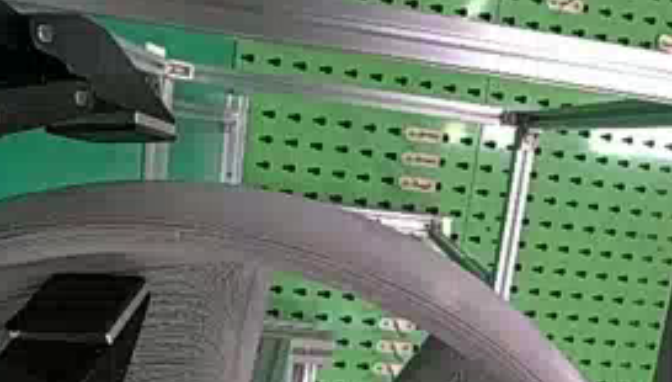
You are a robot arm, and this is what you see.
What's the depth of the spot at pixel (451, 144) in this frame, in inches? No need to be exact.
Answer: 42in
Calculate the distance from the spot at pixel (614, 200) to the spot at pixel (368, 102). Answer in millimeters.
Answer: 741mm
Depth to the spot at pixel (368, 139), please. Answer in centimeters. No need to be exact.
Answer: 107cm
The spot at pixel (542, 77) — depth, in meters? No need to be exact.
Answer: 0.24m
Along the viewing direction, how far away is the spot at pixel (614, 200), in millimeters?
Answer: 1085mm
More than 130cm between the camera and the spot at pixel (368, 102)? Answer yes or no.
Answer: no
